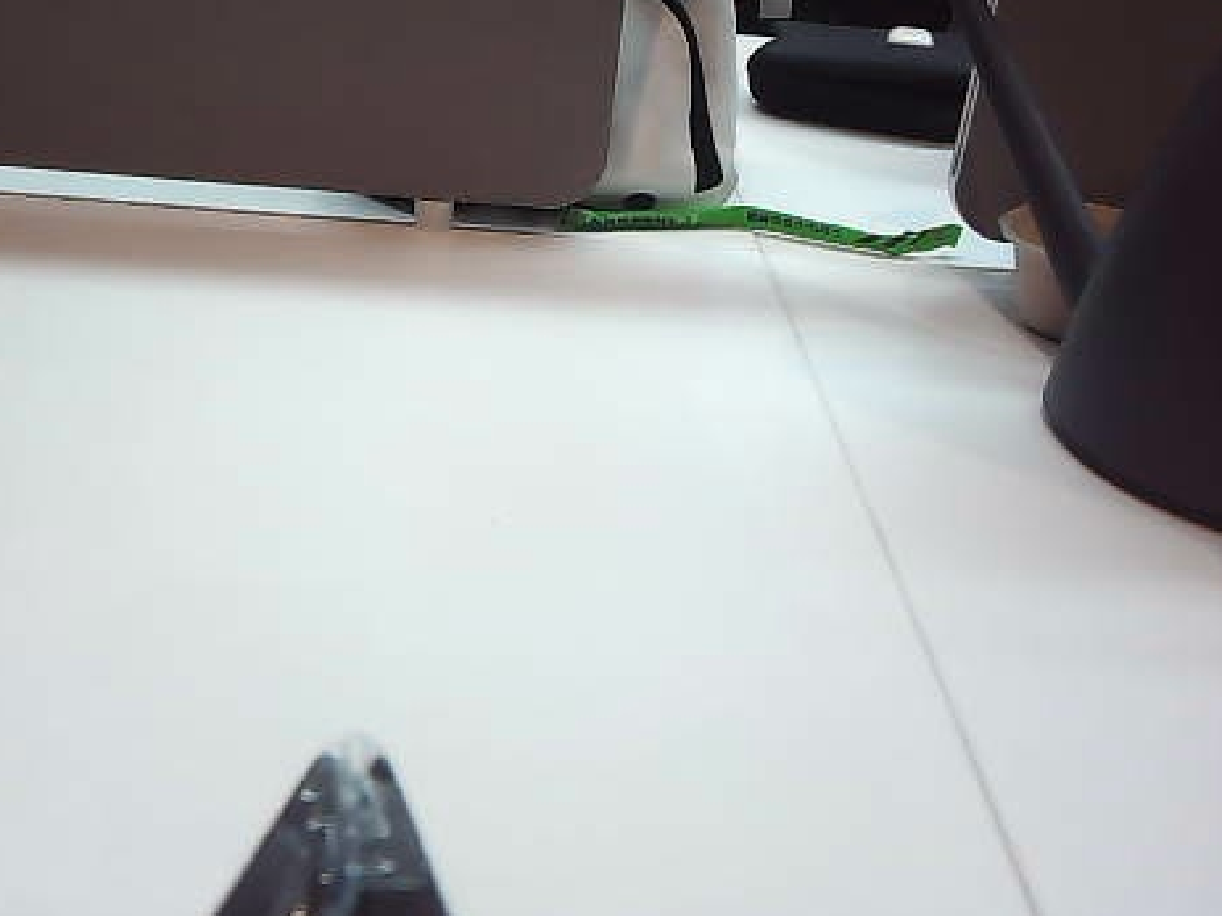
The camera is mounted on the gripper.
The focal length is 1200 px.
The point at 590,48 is 4.6 in above the tabletop.
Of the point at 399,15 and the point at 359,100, the point at 399,15 is higher.
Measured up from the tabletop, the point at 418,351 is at 0.0 in.
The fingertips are 6.9 in off the tabletop.
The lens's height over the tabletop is 9.8 in.
